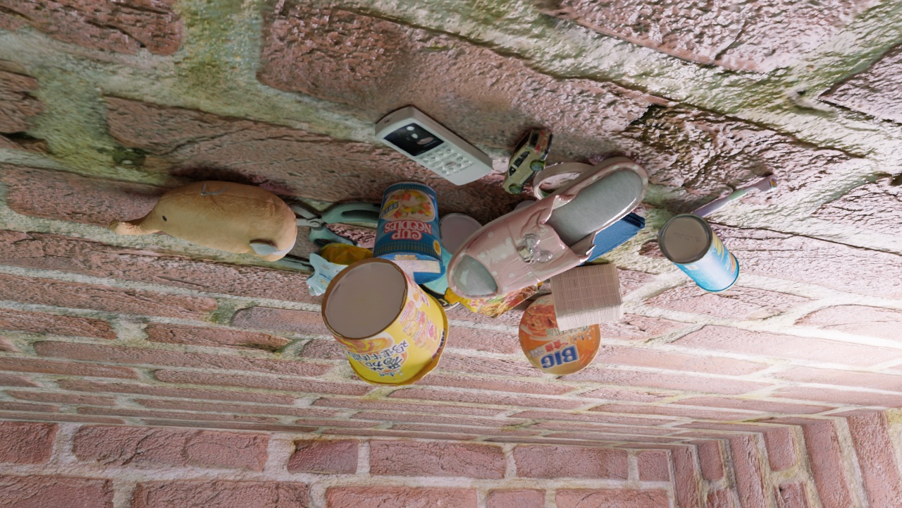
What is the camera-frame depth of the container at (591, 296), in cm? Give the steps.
Opposite edges: (553, 301), (620, 289)
Physical size across the view ≈ 11.5 cm
Size in pixels = √((620 - 553)² + (301 - 289)²) = 68 px
Focal length ≈ 650 px
Distance = focal length · physical size / size in pixels = 650 · 11.5 / 68 = 109.9 cm
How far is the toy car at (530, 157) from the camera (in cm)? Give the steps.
Opposite edges: (545, 128), (510, 193)
Physical size across the view ≈ 8.5 cm
Size in pixels = √((545 - 510)² + (193 - 128)²) = 74 px
Distance = focal length · physical size / size in pixels = 650 · 8.5 / 74 = 74.7 cm
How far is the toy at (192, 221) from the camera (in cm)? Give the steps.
Opposite edges: (113, 221), (288, 252)
Physical size across the view ≈ 22.7 cm
Size in pixels = √((288 - 113)² + (252 - 221)²) = 178 px
Distance = focal length · physical size / size in pixels = 650 · 22.7 / 178 = 82.9 cm
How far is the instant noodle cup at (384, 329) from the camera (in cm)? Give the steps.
Opposite edges: (322, 319), (447, 319)
Physical size across the view ≈ 15.1 cm
Size in pixels = 447 - 322 = 125 px
Distance = focal length · physical size / size in pixels = 650 · 15.1 / 125 = 78.5 cm
